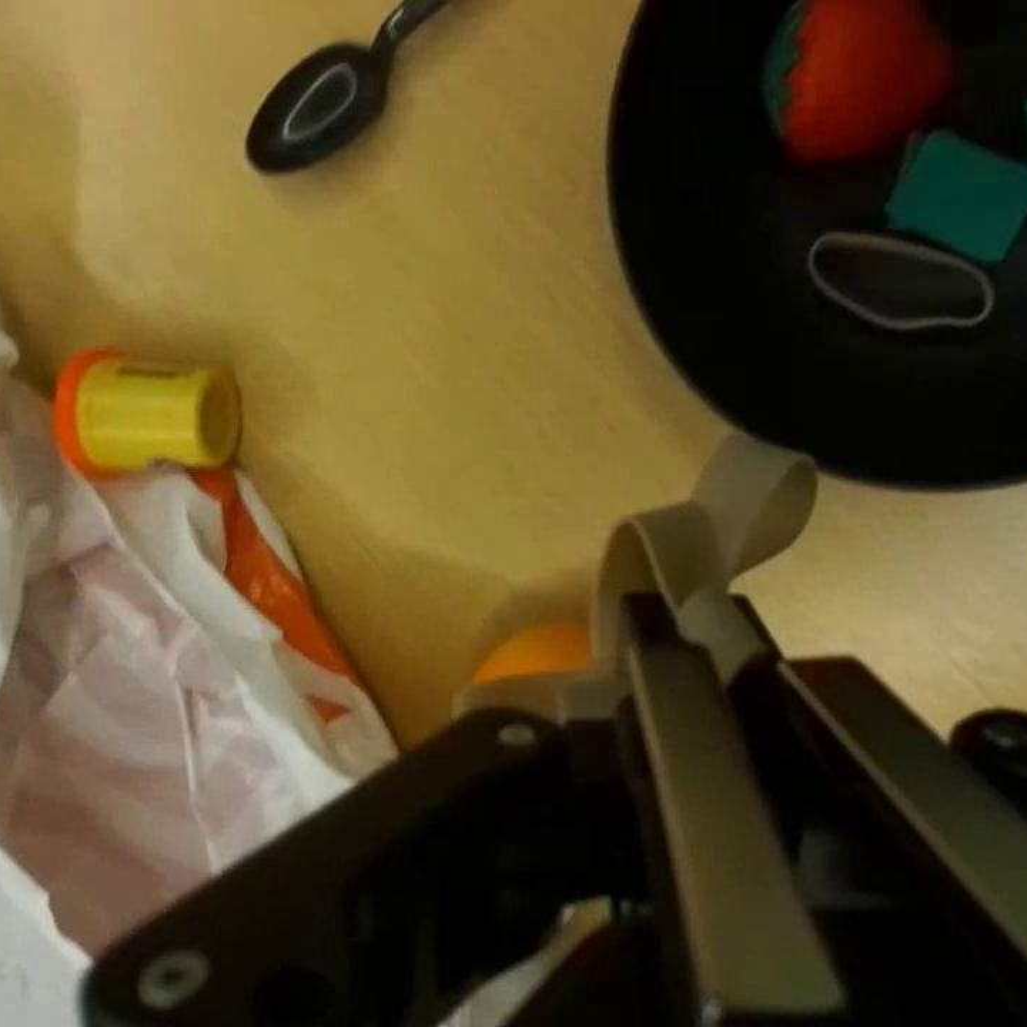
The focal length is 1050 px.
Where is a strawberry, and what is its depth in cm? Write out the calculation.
Pixel: (865, 77)
Endpoints: (788, 82), (949, 82)
Span in pixels = 949 - 788 = 161 px
Physical span: about 4.3 cm
Depth = focal length * physical span / span in pixels = 1050 * 4.3 / 161 = 28.0 cm
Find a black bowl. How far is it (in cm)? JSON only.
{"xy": [1024, 414], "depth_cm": 29.1}
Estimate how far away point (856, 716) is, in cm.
12.2
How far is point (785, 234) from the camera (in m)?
0.327
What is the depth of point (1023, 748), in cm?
11.9
